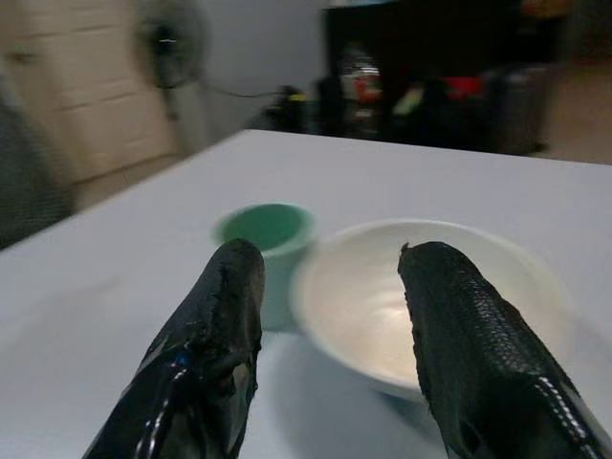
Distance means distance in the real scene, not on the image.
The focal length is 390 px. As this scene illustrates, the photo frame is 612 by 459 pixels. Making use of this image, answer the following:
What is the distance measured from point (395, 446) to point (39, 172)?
0.929m

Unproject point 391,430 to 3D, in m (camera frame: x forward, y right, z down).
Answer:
(0.241, 0.053, 0.129)

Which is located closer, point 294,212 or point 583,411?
point 583,411

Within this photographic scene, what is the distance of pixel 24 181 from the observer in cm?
82.8

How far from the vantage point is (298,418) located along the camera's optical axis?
0.254m

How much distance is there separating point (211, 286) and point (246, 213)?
26.9 cm

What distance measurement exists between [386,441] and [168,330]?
0.719 feet

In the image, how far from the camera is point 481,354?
2.38 inches

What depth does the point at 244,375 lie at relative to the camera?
0.227ft

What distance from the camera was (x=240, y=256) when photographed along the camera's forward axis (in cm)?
8.6

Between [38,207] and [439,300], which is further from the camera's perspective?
[38,207]

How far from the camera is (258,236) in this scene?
1.133ft

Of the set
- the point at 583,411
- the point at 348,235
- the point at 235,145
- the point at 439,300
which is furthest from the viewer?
the point at 235,145

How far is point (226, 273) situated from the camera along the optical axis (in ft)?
0.253

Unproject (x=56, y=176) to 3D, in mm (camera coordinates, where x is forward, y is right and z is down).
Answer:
(896, -580, -113)

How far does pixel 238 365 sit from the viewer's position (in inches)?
2.60

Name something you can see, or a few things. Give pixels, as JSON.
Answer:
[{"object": "bowl", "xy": [368, 304]}, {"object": "mug", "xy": [269, 253]}]

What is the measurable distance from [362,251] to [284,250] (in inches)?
2.65
